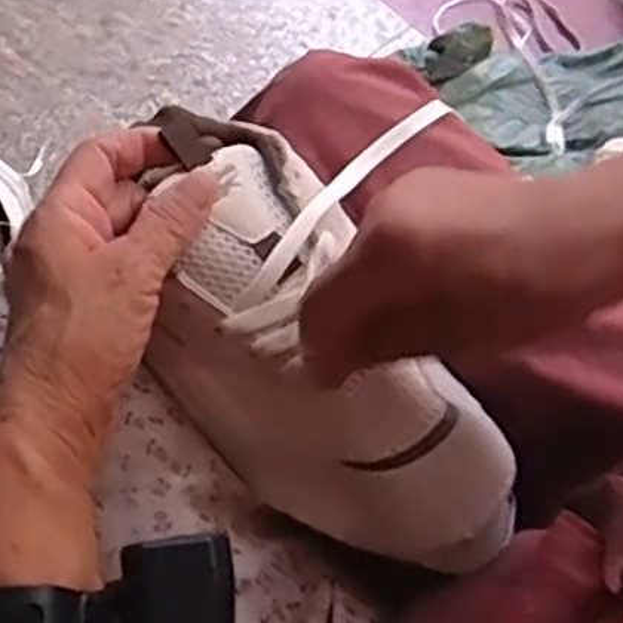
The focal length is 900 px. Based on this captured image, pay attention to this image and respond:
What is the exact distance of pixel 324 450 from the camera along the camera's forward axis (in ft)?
1.225

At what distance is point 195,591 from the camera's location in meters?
0.288

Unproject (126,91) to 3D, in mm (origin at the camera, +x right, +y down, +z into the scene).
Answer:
(-202, -240, 950)

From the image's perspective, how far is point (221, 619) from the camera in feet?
0.957

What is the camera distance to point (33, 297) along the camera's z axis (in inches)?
12.50

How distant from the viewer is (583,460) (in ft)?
1.316

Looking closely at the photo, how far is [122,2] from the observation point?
100.2 cm

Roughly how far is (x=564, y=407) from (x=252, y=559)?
14.5 cm

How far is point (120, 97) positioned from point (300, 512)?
0.675m

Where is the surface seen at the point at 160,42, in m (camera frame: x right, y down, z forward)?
(-0.171, -0.304, 0.983)

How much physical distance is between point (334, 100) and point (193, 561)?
0.252 m

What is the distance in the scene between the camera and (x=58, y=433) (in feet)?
0.988

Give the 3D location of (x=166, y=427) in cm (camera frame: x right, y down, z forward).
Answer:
(-6.1, 4.7, 37.5)

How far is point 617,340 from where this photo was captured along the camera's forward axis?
0.419 m

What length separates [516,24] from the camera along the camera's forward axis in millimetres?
1049
